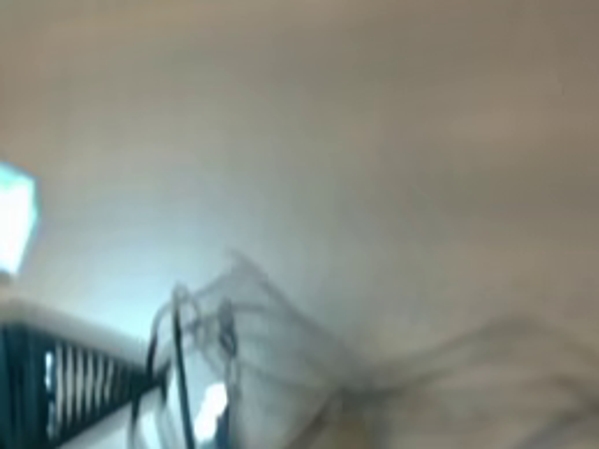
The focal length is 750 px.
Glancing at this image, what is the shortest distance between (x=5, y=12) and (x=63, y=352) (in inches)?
20.83

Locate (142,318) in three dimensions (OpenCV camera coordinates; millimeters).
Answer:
(-111, 66, 514)

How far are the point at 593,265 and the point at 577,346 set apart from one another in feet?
0.149

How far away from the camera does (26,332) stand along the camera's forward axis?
30.6cm

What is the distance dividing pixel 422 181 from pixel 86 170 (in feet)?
0.891

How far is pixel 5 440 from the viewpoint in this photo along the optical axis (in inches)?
11.59

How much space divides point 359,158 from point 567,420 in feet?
0.664

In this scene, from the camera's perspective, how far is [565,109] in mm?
471

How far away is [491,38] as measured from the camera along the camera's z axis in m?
0.510

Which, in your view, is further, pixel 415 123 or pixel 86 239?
pixel 86 239

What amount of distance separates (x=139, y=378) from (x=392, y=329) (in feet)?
0.542

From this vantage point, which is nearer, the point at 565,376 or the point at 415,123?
the point at 565,376

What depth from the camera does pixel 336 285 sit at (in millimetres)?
474

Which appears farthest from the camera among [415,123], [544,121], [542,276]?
[415,123]

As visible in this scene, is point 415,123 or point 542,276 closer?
point 542,276

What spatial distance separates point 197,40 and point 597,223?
1.099 feet

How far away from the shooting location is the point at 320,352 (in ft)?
1.504

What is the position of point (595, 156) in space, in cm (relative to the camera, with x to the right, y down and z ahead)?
(16.4, -3.8, 45.3)

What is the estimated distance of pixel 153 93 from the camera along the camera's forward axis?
1.977ft

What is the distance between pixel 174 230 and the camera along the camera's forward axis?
1.760ft

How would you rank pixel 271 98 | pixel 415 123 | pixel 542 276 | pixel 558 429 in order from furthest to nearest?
pixel 271 98 → pixel 415 123 → pixel 542 276 → pixel 558 429

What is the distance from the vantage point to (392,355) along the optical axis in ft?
1.455

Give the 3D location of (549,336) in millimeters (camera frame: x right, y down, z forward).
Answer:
(130, 60, 419)
